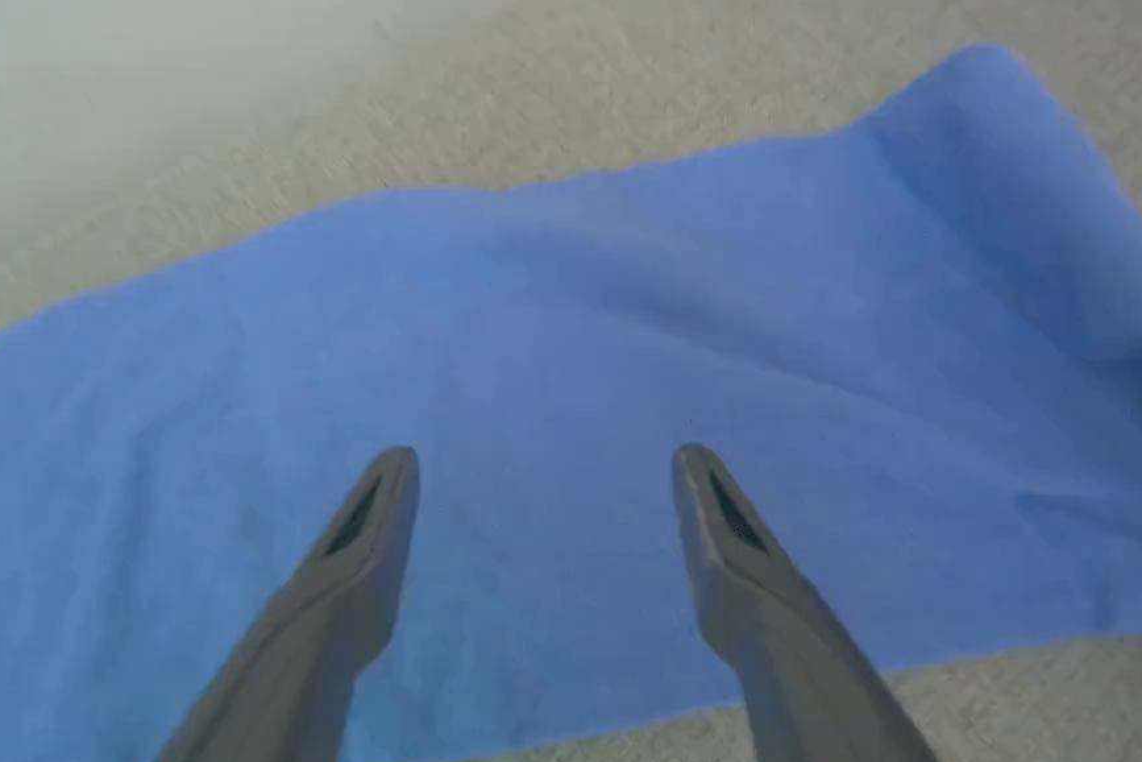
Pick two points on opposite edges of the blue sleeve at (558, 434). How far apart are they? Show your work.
Physical size ≈ 12.8 cm
Edges: (524, 186), (600, 731)
Size in pixels = √((600 - 524)² + (731 - 186)²) = 550 px
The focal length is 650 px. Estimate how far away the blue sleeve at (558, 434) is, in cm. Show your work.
Distance from the camera = focal length · physical size / size in pixels = 650 · 12.8 / 550 = 15.1 cm
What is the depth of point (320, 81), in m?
0.290
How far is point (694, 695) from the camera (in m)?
0.127
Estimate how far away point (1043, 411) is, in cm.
14.6
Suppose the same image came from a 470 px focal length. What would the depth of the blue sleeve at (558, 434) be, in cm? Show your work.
Distance from the camera = focal length · physical size / size in pixels = 470 · 12.8 / 550 = 10.9 cm
